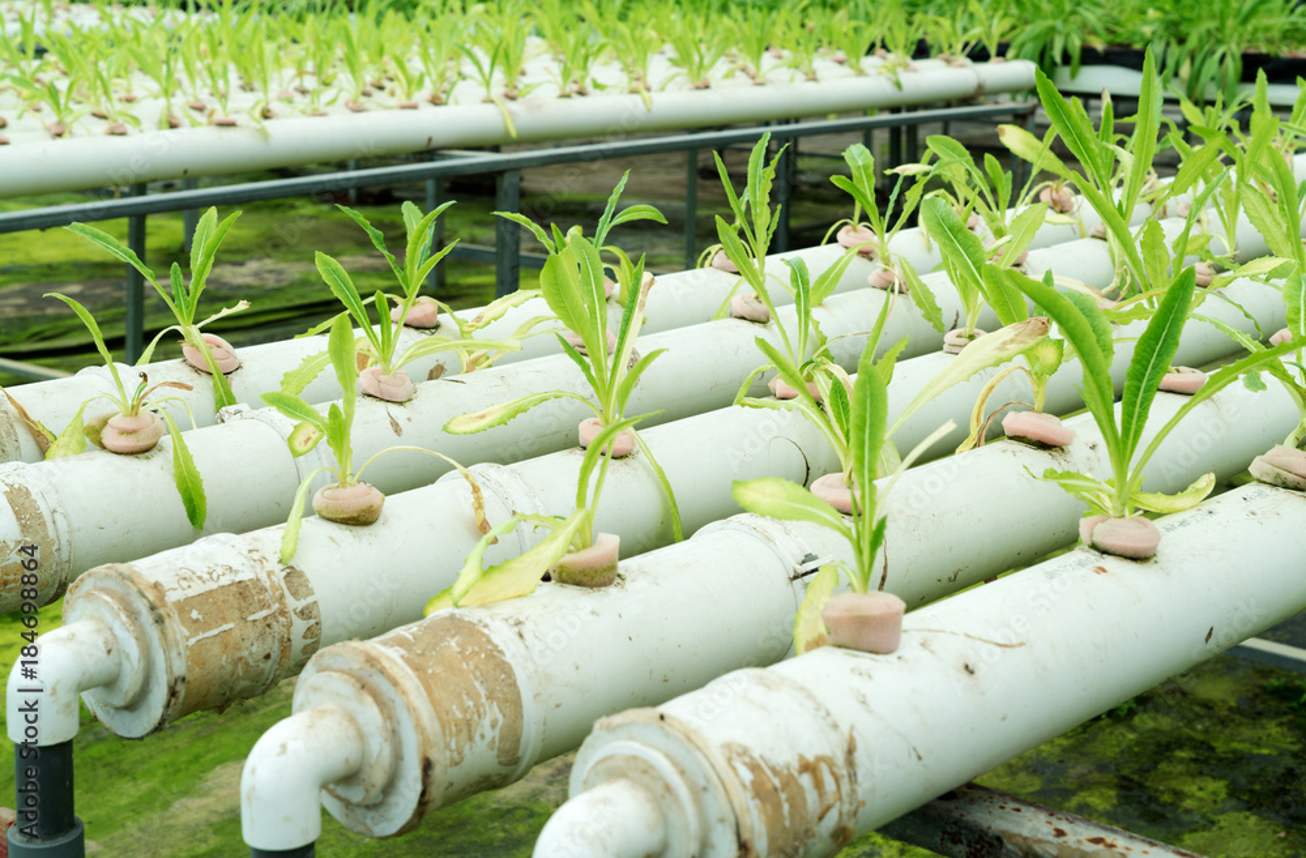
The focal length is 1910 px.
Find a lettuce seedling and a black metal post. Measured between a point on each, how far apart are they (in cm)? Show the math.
Lettuce seedling: pixel (863, 496), depth ≈ 134.8 cm
Black metal post: pixel (136, 284), depth ≈ 340.3 cm
Gap across the image ≈ 111.3 cm
Depth gap = 340.3 - 134.8 = 205.5 cm
Distance = √(gap across the image² + depth gap²) = √(111.3² + 205.5²) = 233.7 cm
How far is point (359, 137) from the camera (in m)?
3.412
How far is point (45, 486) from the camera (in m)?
1.477
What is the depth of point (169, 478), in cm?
154.1
